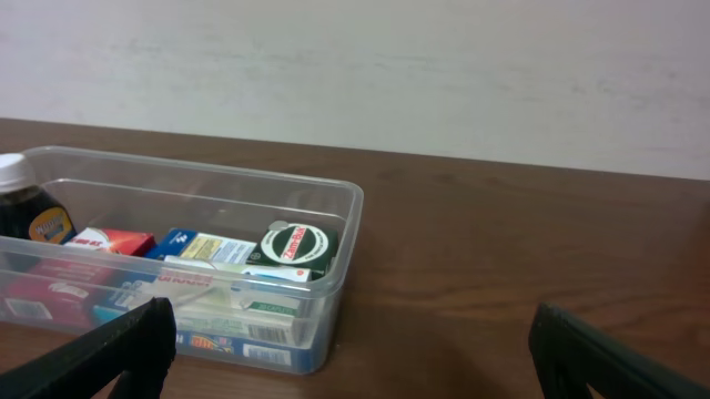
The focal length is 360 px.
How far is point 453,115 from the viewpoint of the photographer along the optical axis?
583 mm

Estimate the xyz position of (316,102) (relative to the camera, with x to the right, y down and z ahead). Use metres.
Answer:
(-0.057, -0.156, 0.587)

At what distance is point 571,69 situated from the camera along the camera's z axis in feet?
1.753

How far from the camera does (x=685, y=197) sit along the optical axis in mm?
527

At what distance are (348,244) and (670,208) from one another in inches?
19.95

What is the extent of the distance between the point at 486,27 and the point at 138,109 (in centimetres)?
59.7

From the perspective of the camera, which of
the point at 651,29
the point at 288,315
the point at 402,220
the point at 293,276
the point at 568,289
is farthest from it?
the point at 651,29

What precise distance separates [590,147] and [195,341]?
63.4 cm

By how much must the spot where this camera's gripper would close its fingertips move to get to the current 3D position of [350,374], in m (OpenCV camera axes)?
(-0.001, 0.095, 0.169)

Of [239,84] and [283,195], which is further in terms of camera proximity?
[239,84]

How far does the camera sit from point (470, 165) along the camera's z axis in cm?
58.7

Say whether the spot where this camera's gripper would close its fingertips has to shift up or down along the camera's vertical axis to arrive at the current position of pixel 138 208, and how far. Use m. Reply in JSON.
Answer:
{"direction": "up", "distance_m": 0.024}

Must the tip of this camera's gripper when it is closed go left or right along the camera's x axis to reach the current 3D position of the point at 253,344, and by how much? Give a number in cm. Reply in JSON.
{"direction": "left", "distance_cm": 6.7}

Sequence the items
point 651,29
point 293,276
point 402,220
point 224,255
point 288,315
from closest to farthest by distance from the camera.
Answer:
point 288,315, point 293,276, point 224,255, point 402,220, point 651,29

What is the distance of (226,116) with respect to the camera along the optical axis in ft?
2.028

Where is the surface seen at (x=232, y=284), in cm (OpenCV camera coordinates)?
(-7.4, 5.3, 22.1)

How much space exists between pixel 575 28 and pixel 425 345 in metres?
0.495

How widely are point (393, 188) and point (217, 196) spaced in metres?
0.247

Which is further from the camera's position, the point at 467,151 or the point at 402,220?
the point at 467,151

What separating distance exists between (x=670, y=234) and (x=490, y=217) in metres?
0.220

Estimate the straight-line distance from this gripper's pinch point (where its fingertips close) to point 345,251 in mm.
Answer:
152

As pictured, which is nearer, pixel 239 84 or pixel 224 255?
pixel 224 255

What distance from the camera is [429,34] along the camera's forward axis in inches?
20.61

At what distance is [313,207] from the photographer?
1.075 feet

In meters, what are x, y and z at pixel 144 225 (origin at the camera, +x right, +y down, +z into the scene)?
(-0.214, 0.029, 0.370)

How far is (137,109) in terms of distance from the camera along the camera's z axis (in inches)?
25.26

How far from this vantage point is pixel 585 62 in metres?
0.528
